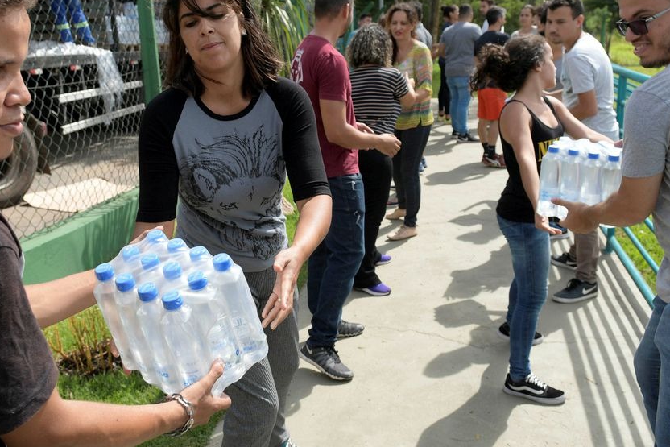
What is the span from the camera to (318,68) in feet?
11.7

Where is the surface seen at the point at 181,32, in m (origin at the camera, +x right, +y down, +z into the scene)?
(-0.55, -0.69, 2.25)

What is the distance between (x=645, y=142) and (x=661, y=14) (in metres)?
0.46

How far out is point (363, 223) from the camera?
12.4ft

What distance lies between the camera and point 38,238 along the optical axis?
13.8 ft

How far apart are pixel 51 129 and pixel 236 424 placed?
6252mm

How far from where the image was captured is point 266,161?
2.28 m

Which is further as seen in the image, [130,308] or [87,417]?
[130,308]

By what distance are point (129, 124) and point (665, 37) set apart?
18.2ft

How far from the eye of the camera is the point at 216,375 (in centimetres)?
155

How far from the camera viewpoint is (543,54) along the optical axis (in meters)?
3.31

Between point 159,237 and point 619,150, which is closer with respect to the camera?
point 159,237

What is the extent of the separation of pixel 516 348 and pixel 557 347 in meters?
0.73

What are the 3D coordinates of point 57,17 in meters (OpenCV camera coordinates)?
(-2.87, -2.13, 6.39)

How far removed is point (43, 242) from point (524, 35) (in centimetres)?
327

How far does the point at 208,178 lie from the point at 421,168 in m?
6.18

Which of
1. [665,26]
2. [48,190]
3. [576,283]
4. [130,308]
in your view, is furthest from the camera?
[48,190]

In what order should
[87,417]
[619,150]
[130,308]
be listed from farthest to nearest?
[619,150]
[130,308]
[87,417]

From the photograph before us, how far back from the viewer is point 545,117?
3.39 metres

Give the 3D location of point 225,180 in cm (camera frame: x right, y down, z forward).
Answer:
(-39, -15, 223)

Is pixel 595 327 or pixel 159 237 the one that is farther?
pixel 595 327

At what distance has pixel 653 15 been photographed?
7.07 feet

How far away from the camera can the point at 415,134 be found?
5.73 metres
